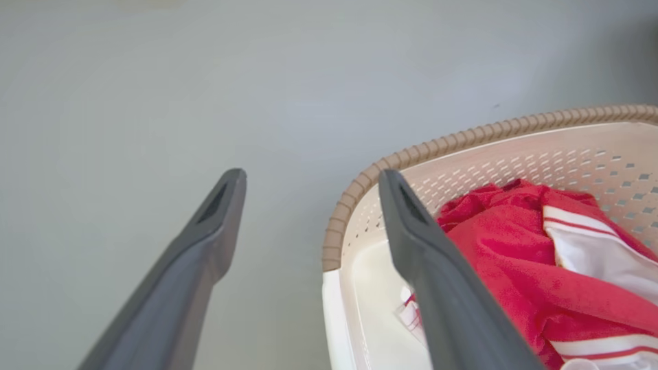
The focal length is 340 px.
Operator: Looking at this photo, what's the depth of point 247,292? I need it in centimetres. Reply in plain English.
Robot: From where the picture was taken, point 247,292 is about 30.6 cm away.
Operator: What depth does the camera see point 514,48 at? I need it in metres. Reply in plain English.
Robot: Point 514,48 is at a depth of 0.425 m.
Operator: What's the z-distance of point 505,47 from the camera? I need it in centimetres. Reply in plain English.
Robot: Relative to the camera, point 505,47 sits at a depth of 42.3 cm.
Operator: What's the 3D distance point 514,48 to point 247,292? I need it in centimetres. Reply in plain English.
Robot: The segment joining point 514,48 and point 247,292 has a length of 42.4 cm.
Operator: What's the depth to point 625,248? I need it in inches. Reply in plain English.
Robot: The range from the camera to point 625,248 is 11.0 in.
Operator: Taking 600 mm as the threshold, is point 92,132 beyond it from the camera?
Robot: No.
